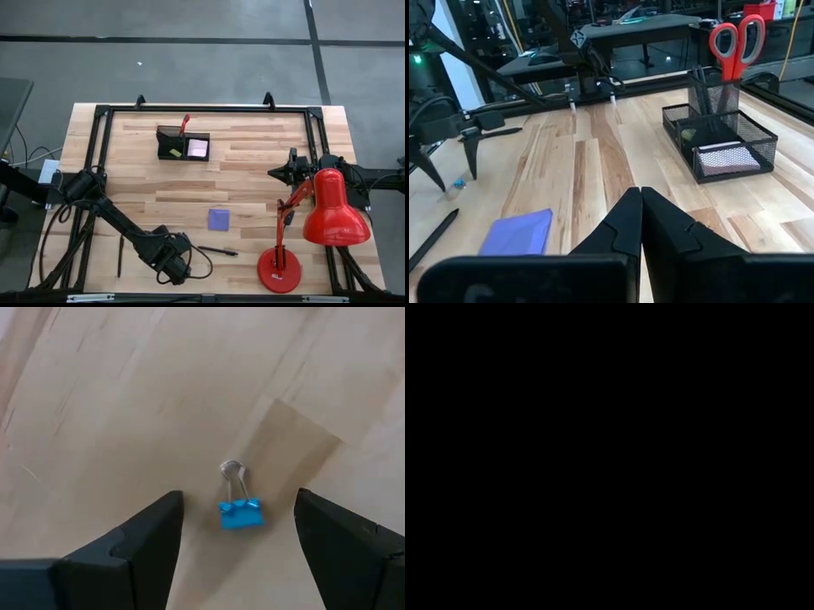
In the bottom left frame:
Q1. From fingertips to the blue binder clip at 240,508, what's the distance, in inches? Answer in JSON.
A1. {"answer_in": 0.1}

